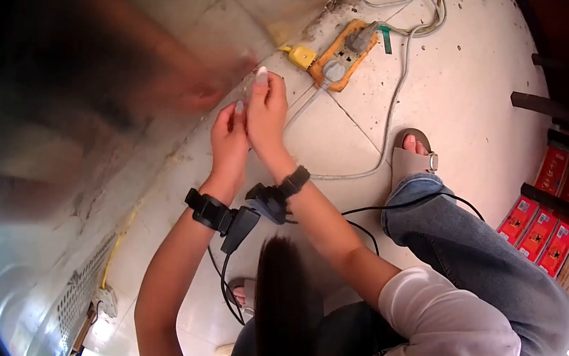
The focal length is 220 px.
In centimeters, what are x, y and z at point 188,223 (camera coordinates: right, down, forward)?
(-11.8, 5.5, 24.7)

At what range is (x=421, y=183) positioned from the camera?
35.8 cm

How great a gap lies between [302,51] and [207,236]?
31.9 cm

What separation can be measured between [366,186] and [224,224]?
0.295 meters

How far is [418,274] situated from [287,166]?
23.3cm

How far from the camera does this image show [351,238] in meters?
0.317

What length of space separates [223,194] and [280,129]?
0.120m

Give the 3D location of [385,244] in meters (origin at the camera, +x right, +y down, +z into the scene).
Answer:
(0.236, 0.157, 0.463)

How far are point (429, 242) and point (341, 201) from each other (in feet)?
0.644

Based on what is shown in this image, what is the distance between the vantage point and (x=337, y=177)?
422mm

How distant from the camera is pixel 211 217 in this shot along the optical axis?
10.38 inches

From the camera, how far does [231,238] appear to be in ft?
0.931

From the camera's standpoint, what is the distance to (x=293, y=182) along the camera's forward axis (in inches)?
12.28

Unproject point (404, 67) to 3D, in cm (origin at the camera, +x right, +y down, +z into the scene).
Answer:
(24.0, -22.5, 35.5)

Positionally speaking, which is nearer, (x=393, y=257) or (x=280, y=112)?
(x=280, y=112)

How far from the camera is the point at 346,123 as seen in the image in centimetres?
39.3

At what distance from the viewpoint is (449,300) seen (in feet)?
0.469

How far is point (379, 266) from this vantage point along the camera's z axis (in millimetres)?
267

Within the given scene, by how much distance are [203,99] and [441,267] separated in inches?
16.93
